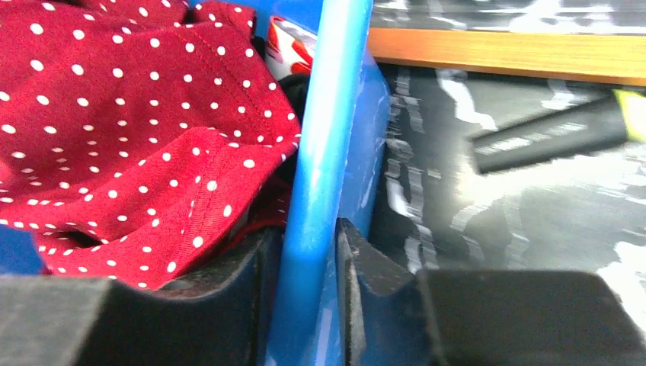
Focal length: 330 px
Taken left-right from the claw, the poppy-print garment at x=151, y=130 is located 67 millimetres to the left.
The Euclidean distance from the gripper fingertips to the blue bin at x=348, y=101 is 63 millimetres.
Counting only the direction the gripper points, the poppy-print garment at x=151, y=130 is ahead of the jaw tips by 29 millimetres.
